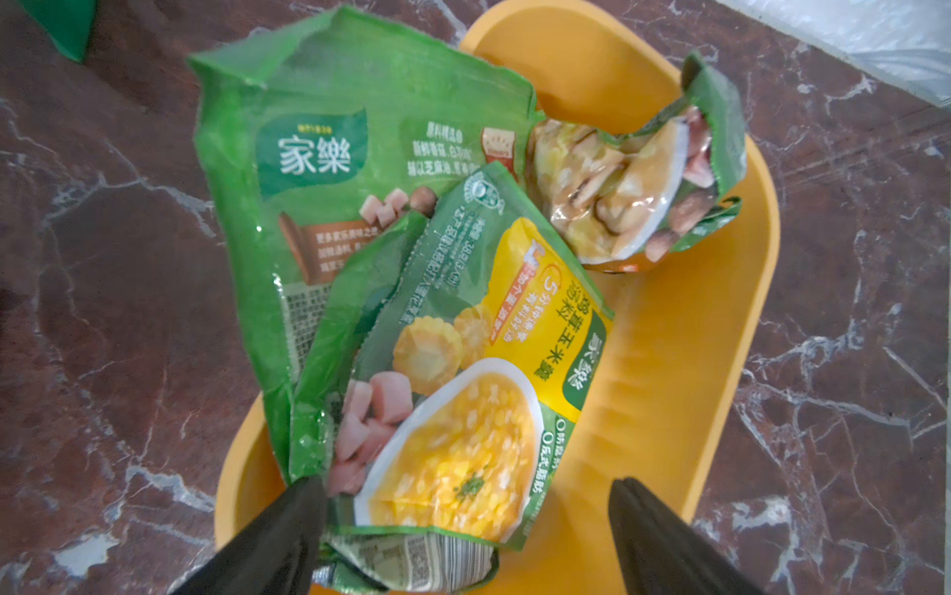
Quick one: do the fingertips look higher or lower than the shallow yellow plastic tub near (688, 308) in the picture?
Lower.
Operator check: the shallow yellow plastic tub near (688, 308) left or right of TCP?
Right.
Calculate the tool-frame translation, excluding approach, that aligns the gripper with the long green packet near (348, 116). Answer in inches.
Left by 1.3 in, up by 3.5 in.
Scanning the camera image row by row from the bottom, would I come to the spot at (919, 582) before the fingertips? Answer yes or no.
Yes.
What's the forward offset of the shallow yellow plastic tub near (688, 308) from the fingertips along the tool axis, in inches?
3.6 in.
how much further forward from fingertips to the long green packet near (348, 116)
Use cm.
4.3 cm.
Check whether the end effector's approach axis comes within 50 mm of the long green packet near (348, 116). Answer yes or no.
No.
